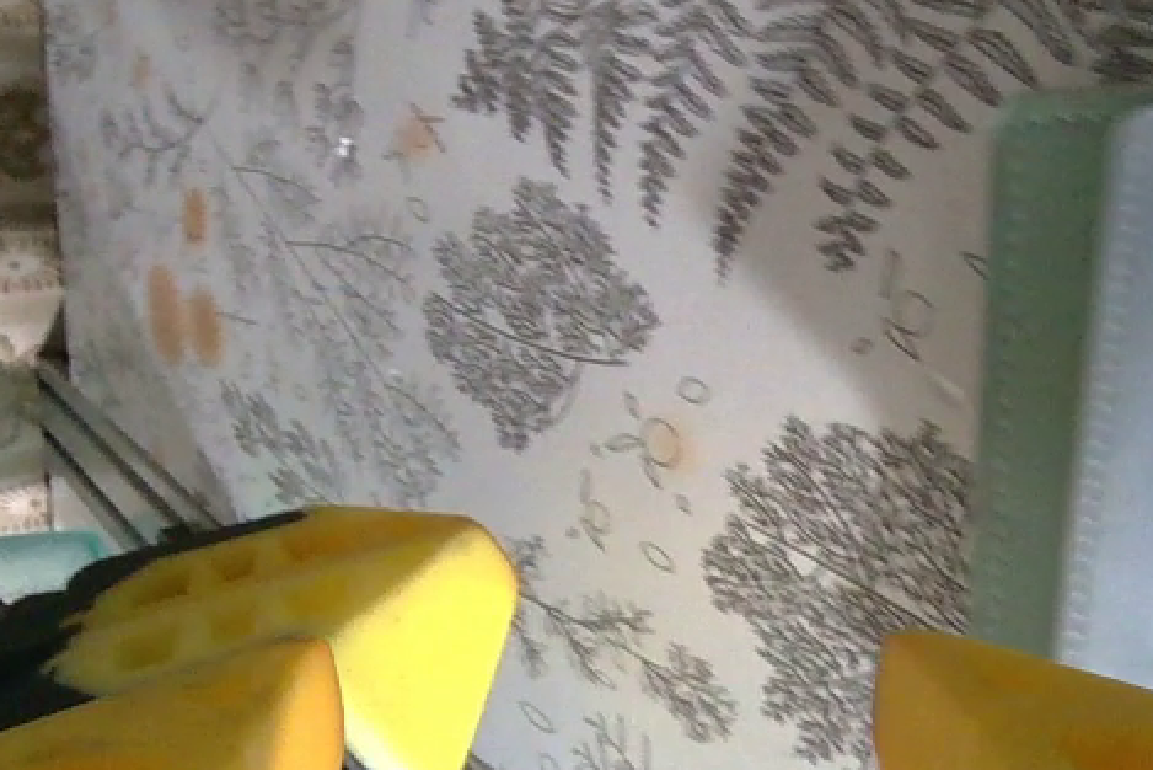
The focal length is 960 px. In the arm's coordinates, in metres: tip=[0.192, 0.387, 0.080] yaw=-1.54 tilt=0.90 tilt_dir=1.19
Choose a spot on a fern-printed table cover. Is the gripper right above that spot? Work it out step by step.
Fern-printed table cover: pixel (527, 87)
Going straight down, the gripper lands at: (954, 528)
Gap right in the picture ~ -0.091 m
Gap up in the picture ~ 0.070 m
Picture right, in the arm's axes = (cos(yaw), sin(yaw)) = (cos(-1.54), sin(-1.54)) = (0.031, -1.000)
Picture up, in the arm's axes = (-sin(yaw), cos(yaw)) = (1.000, 0.031)
Move = gap right * picture right + gap up * picture up = -0.091 * (0.031, -1.000) + 0.070 * (1.000, 0.031) = (0.067, 0.093) m
Goal = tip + move = (0.192, 0.387) + (0.067, 0.093) = (0.259, 0.480) m
Length of the move = sqrt(0.067**2 + 0.093**2) = 0.115 m
Lined up (within 0.02 m)? 0.115 >= 0.02, so no
